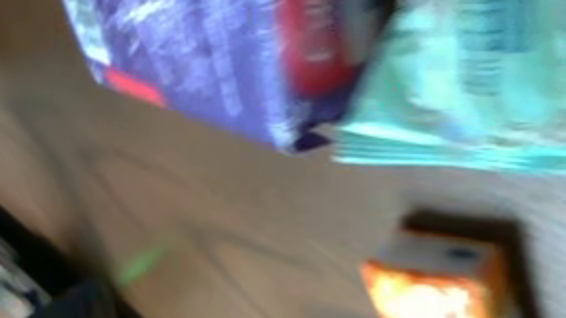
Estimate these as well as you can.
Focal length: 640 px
Calculate the distance from point (333, 170) to point (349, 127). Measure in metres. Roughly is fine. Answer in a sentence.
Answer: The distance is about 0.09 m.
Find the depth of point (86, 93). Measure in metres. Roughly is fine. Answer in a sentence.
Answer: I'd say 0.42 m.
Point (24, 121) — depth in metres? Roughly is fine. Tell me briefly.
Answer: Somewhere near 0.51 m.
Distance of point (151, 83) from the lens in metres? Roughly is fine. Answer in a sentence.
Answer: It's about 0.24 m away.
Which is nearer to us in this shot, point (382, 83) or point (333, 170)? Answer in a sentence.
Answer: Point (382, 83) sits closer.
What distance separates point (390, 111) from the camera in metres? Roughly is fine. Answer in a sentence.
Answer: Its depth is about 0.18 m.
How far is point (349, 127) from me, looking through this camera in metres? Roughly is fine. Answer in a sentence.
Answer: It's roughly 0.19 m from the lens.
Find the distance between point (390, 111) and point (86, 93). Measure in metres. Roughly is fine. Tell me briefly.
Answer: Roughly 0.28 m.
